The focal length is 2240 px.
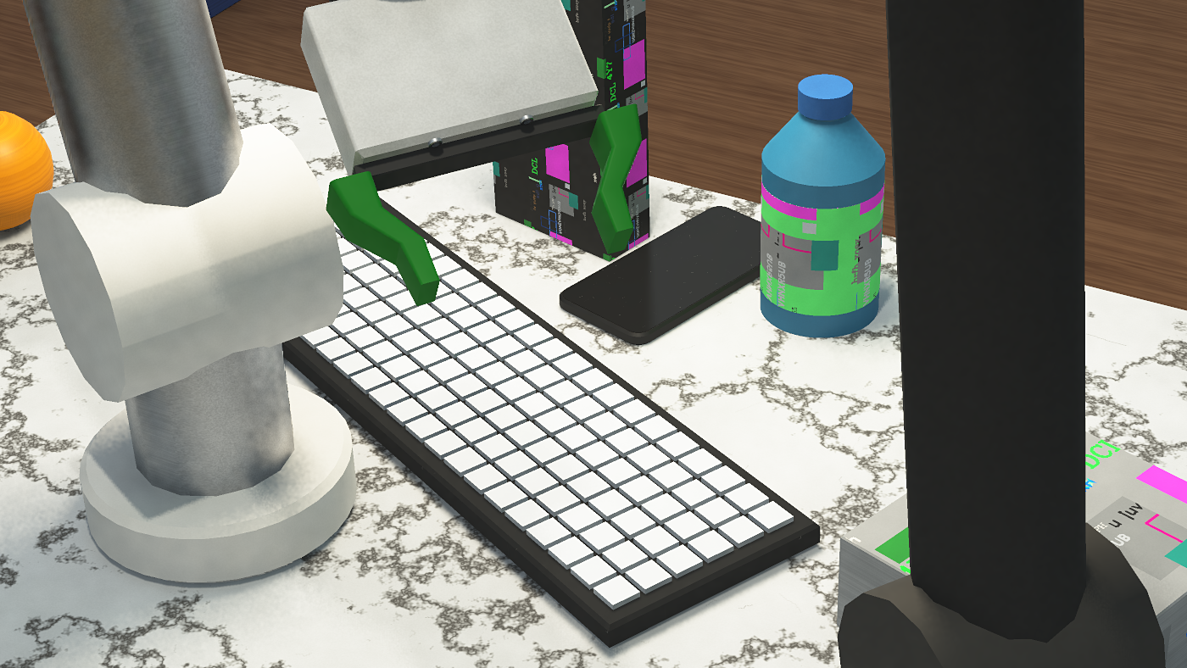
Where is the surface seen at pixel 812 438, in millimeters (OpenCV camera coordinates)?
(117, 56, 1195)

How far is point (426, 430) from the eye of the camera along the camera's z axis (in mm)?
1183

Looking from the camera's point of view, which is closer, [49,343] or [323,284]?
[323,284]

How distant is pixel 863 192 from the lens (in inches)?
48.48

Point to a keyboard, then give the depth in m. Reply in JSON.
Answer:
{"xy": [543, 446], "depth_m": 1.167}

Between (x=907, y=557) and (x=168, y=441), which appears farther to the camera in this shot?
(x=168, y=441)

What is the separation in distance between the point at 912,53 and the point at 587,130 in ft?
0.43

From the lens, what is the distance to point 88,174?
1.04m

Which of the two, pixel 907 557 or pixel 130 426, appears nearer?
pixel 907 557

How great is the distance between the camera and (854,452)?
1.18 meters

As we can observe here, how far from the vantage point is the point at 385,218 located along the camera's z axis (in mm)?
761

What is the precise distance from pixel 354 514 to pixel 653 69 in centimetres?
213.6

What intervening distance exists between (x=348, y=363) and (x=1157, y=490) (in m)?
0.44

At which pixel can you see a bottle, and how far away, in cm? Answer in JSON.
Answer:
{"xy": [821, 216], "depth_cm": 123.3}

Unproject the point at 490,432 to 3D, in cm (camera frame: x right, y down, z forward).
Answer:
(-5.4, 5.2, 117.9)

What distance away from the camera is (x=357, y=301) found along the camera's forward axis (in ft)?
4.24

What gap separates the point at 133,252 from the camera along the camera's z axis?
1019 mm

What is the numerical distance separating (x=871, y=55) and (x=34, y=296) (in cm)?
207.5

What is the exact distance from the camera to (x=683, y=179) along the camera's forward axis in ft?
9.69
